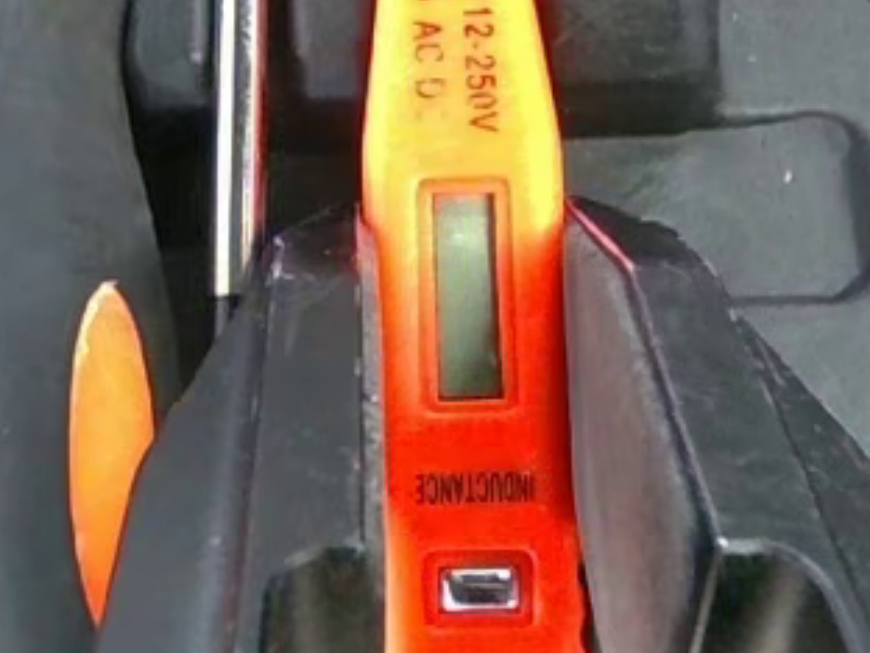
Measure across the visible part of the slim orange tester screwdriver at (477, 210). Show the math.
True span ≈ 1.7 cm
Opposite edges: (360, 216), (563, 207)
Span in pixels = √((563 − 360)² + (216 − 207)²) = 203 px
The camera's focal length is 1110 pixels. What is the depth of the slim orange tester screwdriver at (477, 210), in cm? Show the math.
Distance from the camera = focal length × true span / span in pixels = 1110 × 1.7 / 203 = 9.3 cm
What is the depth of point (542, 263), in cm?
9.0
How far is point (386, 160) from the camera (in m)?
0.092
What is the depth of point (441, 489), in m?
0.089
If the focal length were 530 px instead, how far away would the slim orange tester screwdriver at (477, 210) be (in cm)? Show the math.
Distance from the camera = focal length × true span / span in pixels = 530 × 1.7 / 203 = 4.4 cm
